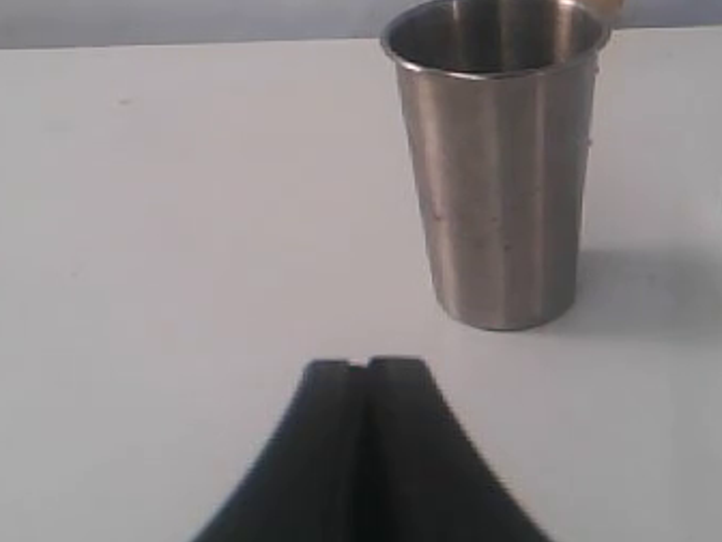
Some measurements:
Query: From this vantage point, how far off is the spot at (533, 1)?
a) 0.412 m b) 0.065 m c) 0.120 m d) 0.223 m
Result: a
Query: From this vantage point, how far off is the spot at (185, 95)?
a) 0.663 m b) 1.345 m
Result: a
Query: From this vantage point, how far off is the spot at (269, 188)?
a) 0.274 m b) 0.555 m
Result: b
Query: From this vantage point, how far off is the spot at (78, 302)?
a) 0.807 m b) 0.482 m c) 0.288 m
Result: b
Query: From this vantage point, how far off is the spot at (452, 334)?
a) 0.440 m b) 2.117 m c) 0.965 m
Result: a
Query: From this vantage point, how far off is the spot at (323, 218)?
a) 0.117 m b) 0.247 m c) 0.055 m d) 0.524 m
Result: d
